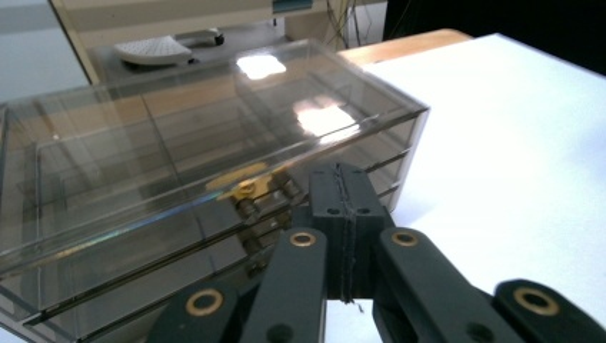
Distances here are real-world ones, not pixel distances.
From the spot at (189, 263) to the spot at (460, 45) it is 57.5 centimetres.
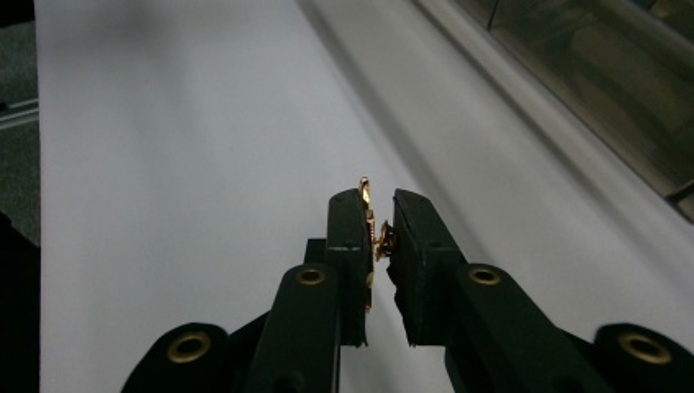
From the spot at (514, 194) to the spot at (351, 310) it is 11.5 centimetres.
